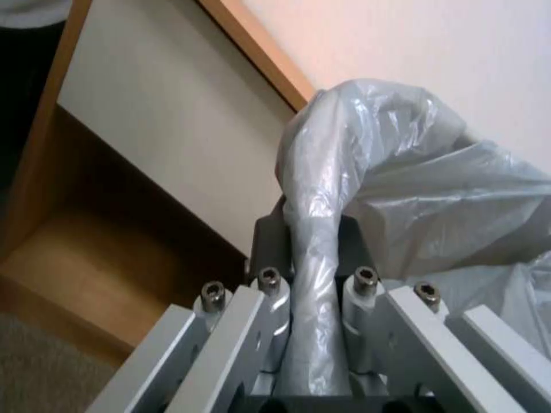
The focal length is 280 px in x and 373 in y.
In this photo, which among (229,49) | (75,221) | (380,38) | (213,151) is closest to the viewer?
(229,49)

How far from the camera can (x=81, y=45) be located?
0.830 ft

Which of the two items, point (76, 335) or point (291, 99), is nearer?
point (291, 99)

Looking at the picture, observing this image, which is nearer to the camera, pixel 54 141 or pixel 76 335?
pixel 54 141

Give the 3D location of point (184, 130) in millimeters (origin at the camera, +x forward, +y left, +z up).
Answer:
(285, 93, 59)

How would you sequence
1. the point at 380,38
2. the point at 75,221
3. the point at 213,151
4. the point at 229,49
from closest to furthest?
the point at 229,49 → the point at 213,151 → the point at 75,221 → the point at 380,38

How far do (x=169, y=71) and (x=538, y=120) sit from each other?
0.84 meters

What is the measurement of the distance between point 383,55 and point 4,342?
0.73 m

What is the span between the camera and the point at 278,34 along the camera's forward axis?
1.821 ft

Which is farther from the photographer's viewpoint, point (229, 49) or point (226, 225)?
point (226, 225)

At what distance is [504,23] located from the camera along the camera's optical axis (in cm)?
58.0

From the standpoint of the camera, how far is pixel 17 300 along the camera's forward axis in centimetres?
37.4

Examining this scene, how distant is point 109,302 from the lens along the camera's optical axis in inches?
16.90

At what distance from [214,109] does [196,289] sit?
1.185 feet

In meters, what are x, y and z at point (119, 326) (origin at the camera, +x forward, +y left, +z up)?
(0.418, 0.236, -0.136)

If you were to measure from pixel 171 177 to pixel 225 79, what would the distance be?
0.10 m

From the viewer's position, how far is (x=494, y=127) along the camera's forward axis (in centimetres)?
66.8

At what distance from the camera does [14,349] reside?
1.225 ft

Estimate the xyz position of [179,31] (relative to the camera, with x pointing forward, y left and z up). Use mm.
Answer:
(250, 87, 118)

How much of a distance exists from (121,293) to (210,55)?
341 mm

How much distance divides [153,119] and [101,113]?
5.1 cm

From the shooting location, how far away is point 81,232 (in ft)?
1.50

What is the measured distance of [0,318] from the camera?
1.247 feet
